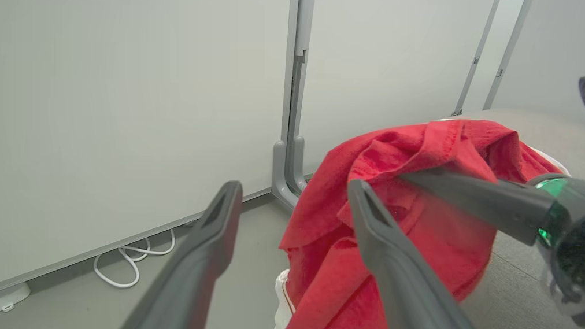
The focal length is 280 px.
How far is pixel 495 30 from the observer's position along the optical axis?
1255mm

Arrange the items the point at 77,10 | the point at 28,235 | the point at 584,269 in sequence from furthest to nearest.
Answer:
the point at 28,235 → the point at 77,10 → the point at 584,269

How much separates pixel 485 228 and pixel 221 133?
0.673m

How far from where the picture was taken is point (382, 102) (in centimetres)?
109.5

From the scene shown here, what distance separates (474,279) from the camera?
0.477 ft

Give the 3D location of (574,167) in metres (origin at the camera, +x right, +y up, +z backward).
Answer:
(0.598, -0.006, -0.552)

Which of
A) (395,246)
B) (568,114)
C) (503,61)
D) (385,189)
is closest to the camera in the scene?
(395,246)

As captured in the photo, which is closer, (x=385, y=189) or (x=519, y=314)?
(x=385, y=189)

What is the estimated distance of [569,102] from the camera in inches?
42.62

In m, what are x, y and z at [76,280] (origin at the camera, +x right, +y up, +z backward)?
(-0.518, -0.279, -0.671)

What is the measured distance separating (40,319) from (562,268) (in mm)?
850

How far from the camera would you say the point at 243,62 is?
0.693 meters

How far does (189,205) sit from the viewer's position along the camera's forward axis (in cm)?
77.3

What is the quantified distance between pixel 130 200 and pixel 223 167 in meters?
0.239

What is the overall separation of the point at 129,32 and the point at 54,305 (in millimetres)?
608

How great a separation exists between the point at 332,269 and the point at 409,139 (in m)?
0.090

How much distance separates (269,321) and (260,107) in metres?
0.531

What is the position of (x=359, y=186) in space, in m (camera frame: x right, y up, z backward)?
(0.021, -0.007, -0.088)

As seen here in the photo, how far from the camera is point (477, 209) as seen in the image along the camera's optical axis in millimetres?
133

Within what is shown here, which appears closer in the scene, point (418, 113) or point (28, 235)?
point (28, 235)

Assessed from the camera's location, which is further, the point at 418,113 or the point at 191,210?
the point at 418,113

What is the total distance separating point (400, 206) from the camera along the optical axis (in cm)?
15.3

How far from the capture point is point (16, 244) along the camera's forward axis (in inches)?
21.92
